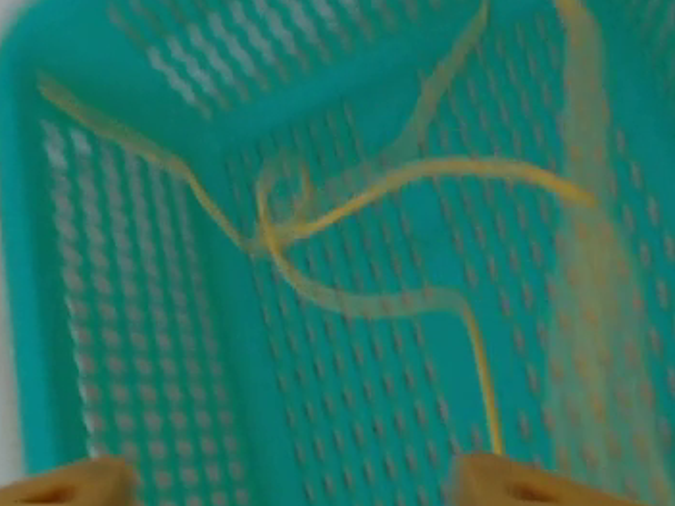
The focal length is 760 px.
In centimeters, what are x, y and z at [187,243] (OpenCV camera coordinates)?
(-6.7, -0.4, 33.6)

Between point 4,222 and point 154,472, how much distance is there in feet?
0.35

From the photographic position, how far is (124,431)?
0.27 metres

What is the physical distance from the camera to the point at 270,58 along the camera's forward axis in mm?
330

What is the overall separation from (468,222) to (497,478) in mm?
231

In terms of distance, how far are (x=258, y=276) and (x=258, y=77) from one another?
8.9 cm

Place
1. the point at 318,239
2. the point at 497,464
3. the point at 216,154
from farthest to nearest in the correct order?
the point at 216,154, the point at 318,239, the point at 497,464

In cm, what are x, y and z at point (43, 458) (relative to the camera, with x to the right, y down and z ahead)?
(-9.3, 6.5, 23.7)

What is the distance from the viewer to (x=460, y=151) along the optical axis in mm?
319

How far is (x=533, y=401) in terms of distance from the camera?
28.8 centimetres

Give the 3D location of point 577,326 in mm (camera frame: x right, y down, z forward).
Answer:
(89, 27, 288)

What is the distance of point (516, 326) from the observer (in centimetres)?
29.6

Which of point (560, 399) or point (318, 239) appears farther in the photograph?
point (318, 239)

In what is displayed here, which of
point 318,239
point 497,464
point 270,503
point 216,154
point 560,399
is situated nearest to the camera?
point 497,464

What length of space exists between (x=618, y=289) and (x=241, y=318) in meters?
0.15

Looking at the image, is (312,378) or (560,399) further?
(312,378)

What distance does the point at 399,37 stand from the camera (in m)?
0.33

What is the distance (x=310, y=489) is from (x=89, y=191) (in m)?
0.15

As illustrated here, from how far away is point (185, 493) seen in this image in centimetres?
28.2

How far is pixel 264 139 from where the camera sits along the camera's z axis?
35.3 centimetres

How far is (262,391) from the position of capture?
324 mm

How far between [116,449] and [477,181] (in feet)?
0.57

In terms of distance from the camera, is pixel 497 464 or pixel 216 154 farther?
pixel 216 154
